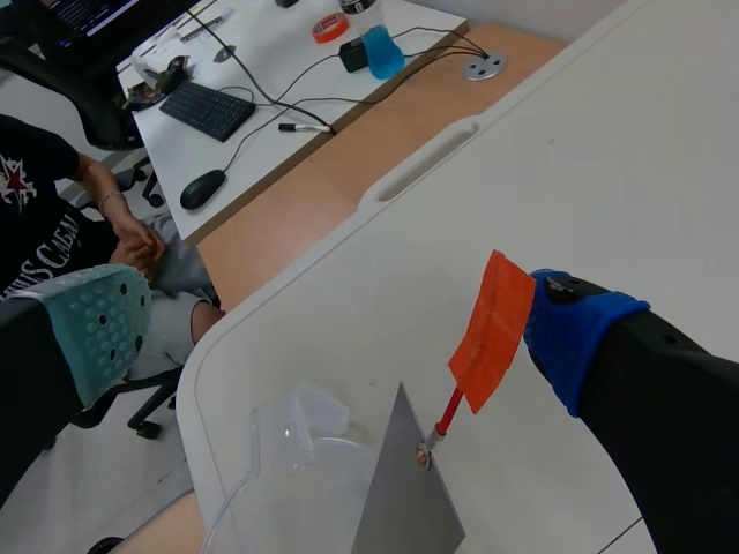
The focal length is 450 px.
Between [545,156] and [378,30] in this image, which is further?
[378,30]

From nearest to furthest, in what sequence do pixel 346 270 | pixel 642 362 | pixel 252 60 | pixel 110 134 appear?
pixel 642 362
pixel 346 270
pixel 252 60
pixel 110 134

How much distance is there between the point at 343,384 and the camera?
0.286 metres

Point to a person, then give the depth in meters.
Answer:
[53, 232], 0.990 meters

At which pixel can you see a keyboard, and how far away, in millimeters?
(209, 110), 1059 millimeters

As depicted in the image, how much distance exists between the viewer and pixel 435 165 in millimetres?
357

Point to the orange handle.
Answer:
(492, 329)

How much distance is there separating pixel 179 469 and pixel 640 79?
156.3 cm

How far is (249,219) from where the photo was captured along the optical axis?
0.792 metres

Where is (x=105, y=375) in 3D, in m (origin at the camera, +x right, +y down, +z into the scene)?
(-0.058, 0.022, 0.096)

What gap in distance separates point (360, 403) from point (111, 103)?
232.1 cm

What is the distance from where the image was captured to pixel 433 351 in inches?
10.79

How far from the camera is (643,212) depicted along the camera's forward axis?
0.874 feet

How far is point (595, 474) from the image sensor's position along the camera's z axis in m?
0.206

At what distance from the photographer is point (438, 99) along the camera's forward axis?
0.759 m

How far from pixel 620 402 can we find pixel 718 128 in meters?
0.280

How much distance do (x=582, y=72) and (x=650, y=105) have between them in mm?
66

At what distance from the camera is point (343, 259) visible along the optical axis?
1.131 feet

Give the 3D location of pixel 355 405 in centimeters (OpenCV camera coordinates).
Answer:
(-1.3, 8.0, 27.5)
